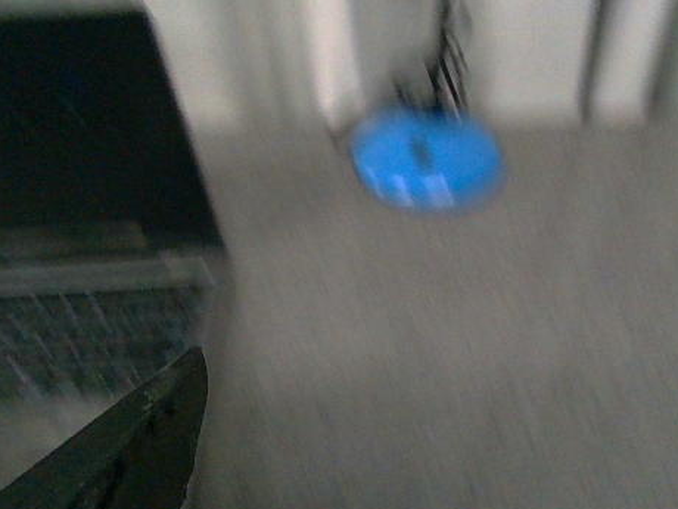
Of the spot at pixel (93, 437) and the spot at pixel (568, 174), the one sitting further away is the spot at pixel (568, 174).
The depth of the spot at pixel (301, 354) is 15.6 inches.
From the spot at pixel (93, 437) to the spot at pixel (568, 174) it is 20.4 inches.
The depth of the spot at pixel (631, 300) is 16.2 inches.
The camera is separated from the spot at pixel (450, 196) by 19.6 inches.
